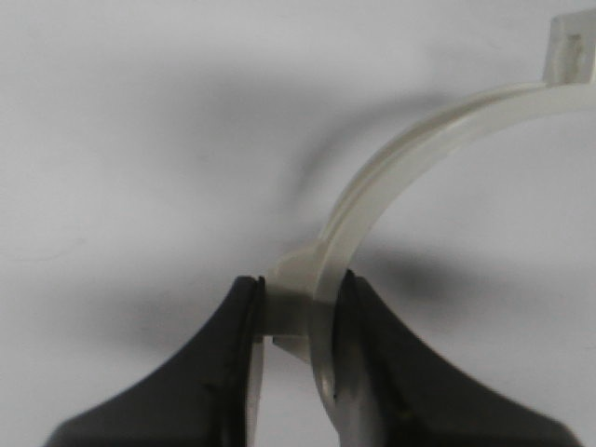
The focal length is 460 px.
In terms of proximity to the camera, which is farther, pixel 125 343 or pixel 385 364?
pixel 125 343

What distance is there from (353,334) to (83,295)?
112mm

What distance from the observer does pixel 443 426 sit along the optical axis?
0.197ft

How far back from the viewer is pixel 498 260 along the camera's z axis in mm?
186

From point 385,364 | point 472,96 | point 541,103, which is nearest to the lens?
point 385,364

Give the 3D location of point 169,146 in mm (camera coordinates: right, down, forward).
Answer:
(-46, -20, 162)

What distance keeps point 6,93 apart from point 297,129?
0.10 m

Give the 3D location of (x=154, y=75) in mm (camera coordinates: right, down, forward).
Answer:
(-50, -44, 158)

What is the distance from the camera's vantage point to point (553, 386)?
198mm

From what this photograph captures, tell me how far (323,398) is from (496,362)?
10.3 centimetres

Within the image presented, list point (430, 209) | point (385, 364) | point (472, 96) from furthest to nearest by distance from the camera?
point (430, 209)
point (472, 96)
point (385, 364)

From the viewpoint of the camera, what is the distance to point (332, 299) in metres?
0.12

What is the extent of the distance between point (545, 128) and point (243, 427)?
6.35 inches

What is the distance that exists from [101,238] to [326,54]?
0.342 feet

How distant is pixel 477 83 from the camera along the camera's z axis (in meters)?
0.17

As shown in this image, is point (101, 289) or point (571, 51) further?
point (101, 289)

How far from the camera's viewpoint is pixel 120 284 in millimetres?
167

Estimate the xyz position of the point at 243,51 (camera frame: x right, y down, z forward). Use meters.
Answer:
(-0.019, -0.053, 0.161)

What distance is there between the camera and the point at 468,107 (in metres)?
0.12

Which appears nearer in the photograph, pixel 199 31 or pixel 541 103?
pixel 541 103

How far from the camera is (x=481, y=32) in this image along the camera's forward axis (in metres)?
0.17

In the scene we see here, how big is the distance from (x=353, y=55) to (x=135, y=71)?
0.251 feet

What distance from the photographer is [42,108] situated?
15.5cm
